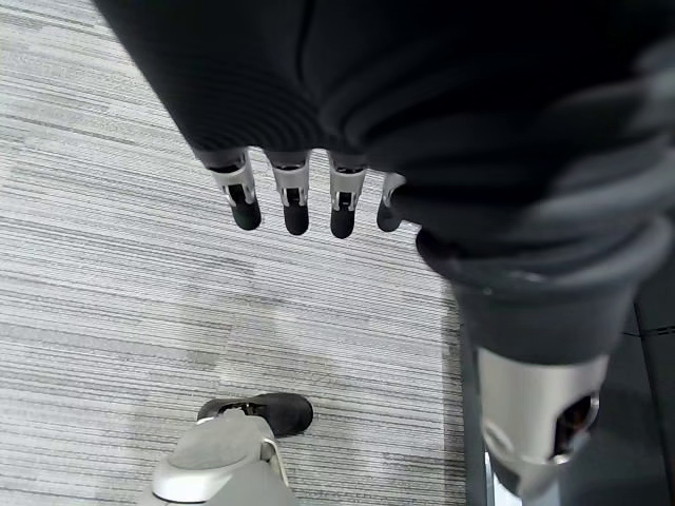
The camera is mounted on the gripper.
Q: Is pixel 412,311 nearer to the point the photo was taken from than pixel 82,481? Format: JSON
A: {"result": false}
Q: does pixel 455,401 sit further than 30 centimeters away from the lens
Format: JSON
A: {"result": true}
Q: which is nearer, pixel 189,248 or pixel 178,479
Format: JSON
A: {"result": "pixel 178,479"}
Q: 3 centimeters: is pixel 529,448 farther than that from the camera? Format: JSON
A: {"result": true}
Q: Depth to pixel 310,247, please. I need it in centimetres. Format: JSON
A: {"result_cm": 64.6}
